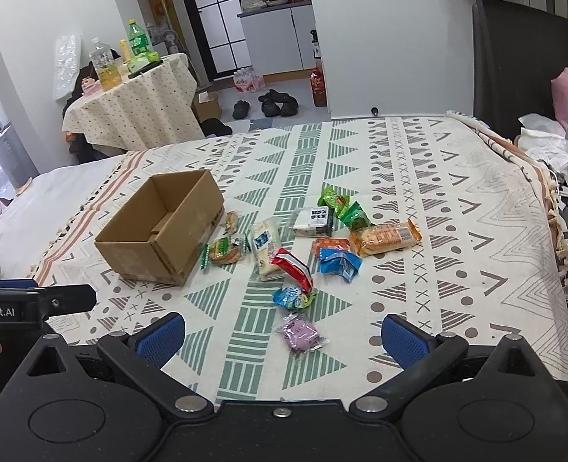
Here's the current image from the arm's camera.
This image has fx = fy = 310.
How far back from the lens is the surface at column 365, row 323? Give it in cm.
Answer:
The camera is 35.2 cm from the surface at column 365, row 323.
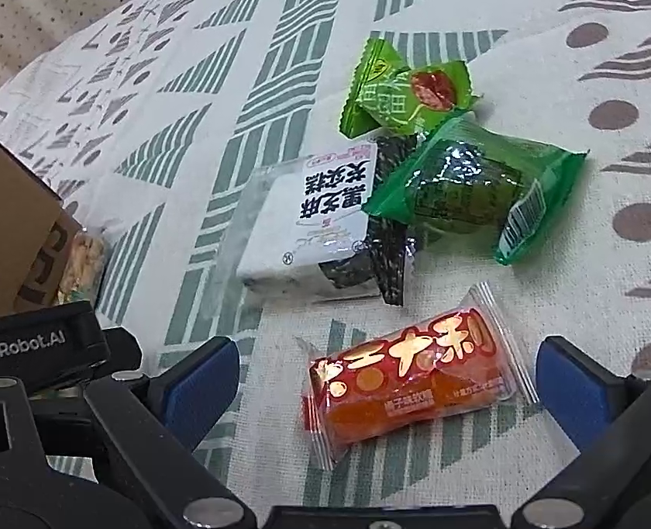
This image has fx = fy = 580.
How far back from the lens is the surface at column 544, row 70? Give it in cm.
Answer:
The camera is 20.2 cm from the surface at column 544, row 70.
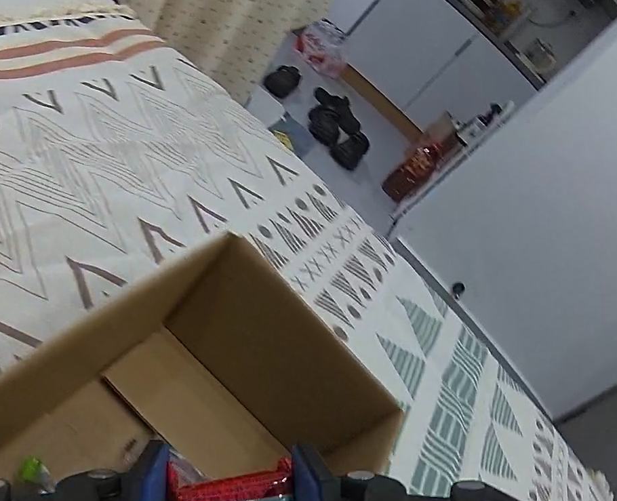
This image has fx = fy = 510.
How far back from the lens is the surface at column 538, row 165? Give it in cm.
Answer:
The camera is 137.3 cm from the surface at column 538, row 165.
